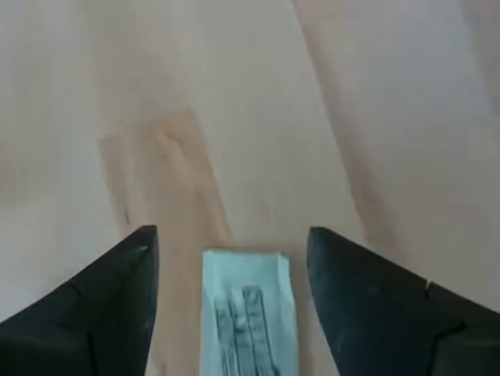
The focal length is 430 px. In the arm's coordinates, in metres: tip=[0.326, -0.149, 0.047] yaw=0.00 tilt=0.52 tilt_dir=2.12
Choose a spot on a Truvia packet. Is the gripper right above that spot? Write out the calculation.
Truvia packet: at (249, 327)
Going straight down, the gripper lands at: (260, 235)
Error right in the picture ≈ -0.004 m
Error up in the picture ≈ -0.032 m
Picture right, in the arm's axes = (cos(yaw), sin(yaw)) = (cos(0.00), sin(0.00)) = (1.000, 0.000)
Picture up, in the arm's axes = (-sin(yaw), cos(yaw)) = (0.000, 1.000)
Move = error right · picture right + error up · picture up = -0.004 · (1.000, 0.000) + (-0.032) · (0.000, 1.000) = (-0.004, -0.032) m
New position = tip + move = (0.326, -0.149) + (-0.004, -0.032) = (0.322, -0.181) m
Length of the move = √((-0.004)² + (-0.032)²) = 0.032 m
Lined up (within 0.02 m)? 0.032 ≥ 0.02, so no
